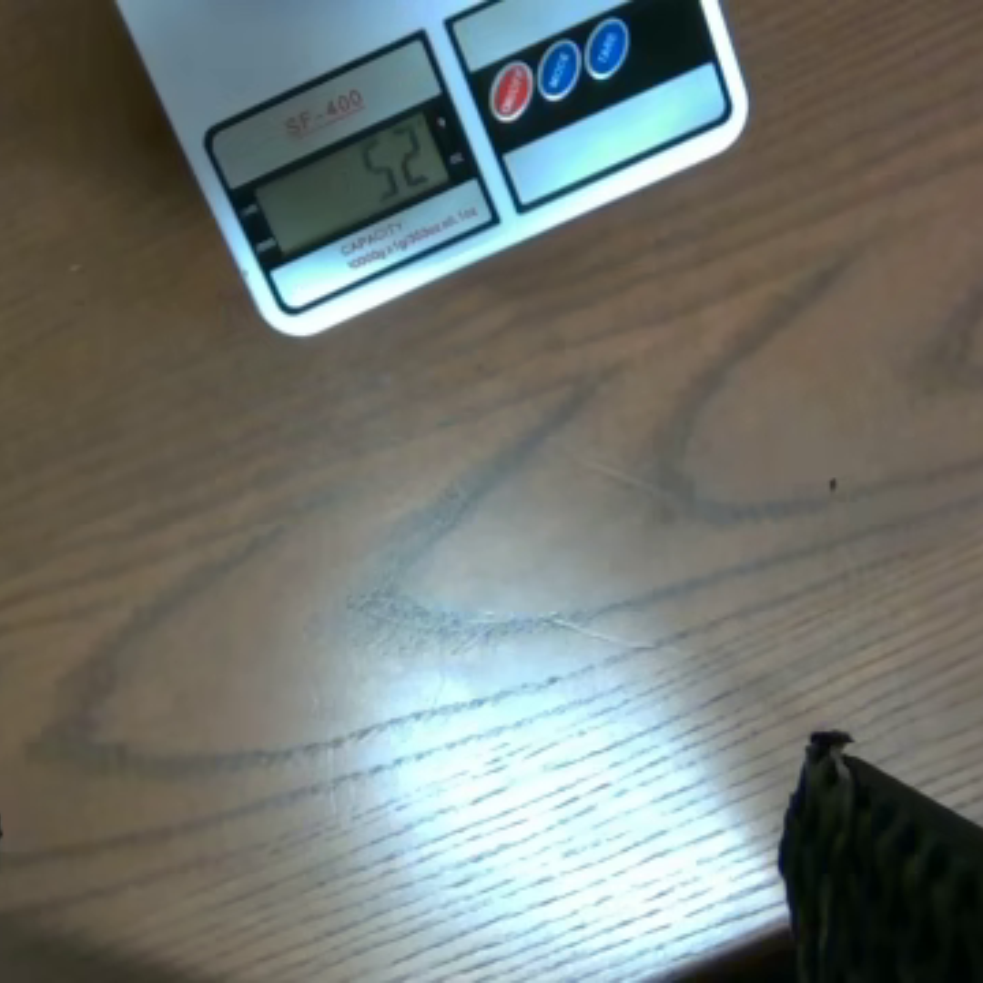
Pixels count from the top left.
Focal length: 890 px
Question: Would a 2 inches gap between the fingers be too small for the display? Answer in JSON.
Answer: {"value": false}

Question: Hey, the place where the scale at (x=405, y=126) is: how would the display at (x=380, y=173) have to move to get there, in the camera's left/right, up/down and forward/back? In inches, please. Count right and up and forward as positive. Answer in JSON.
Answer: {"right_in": 0.3, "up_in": 0.5, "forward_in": -0.1}

